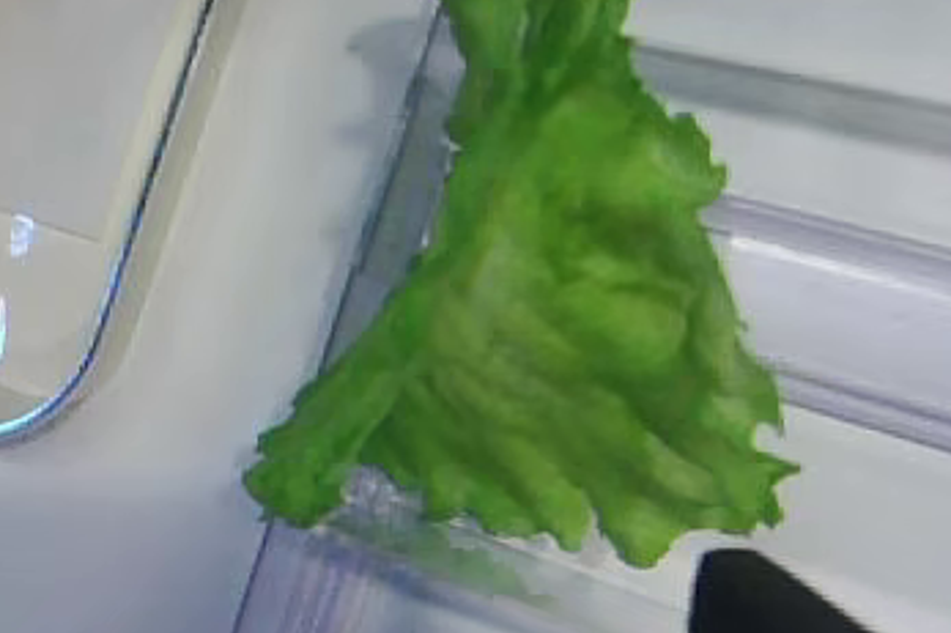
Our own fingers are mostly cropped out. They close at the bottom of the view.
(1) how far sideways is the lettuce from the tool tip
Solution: Right: 3.7 cm
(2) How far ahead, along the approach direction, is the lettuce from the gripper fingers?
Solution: 8.7 cm
